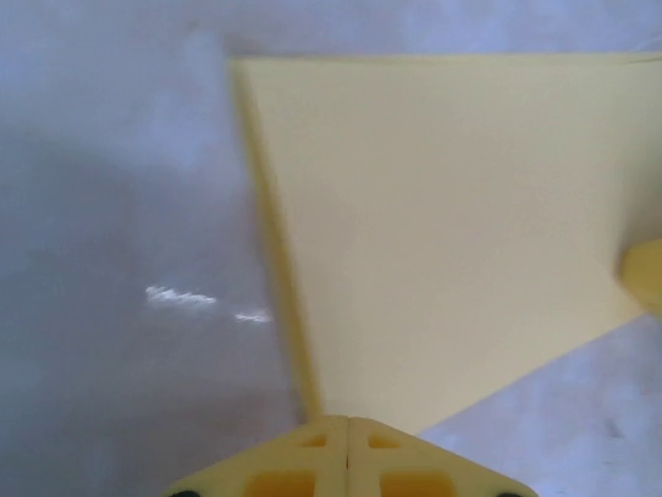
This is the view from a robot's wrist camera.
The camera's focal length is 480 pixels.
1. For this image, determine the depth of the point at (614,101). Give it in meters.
0.173 meters or so.
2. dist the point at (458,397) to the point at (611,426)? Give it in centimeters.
Close to 7.6 centimeters.
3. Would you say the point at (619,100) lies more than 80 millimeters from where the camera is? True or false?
True
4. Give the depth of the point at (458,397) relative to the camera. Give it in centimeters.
The camera is 13.2 centimeters from the point at (458,397).
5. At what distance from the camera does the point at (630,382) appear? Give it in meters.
Looks like 0.172 meters.
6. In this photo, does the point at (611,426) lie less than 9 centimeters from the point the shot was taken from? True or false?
False
